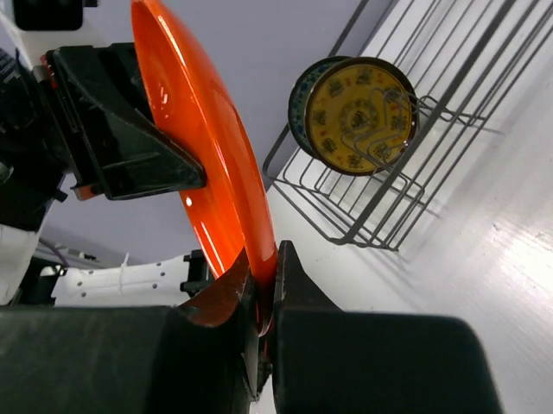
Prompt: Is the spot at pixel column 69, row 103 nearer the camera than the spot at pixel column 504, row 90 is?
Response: Yes

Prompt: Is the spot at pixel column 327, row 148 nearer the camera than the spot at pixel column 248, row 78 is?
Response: Yes

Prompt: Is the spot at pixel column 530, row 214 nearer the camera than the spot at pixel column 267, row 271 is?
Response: No

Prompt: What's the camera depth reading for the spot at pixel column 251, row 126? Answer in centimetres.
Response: 70.6 centimetres

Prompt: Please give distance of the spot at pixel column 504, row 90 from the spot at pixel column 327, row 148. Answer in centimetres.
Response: 21.0 centimetres

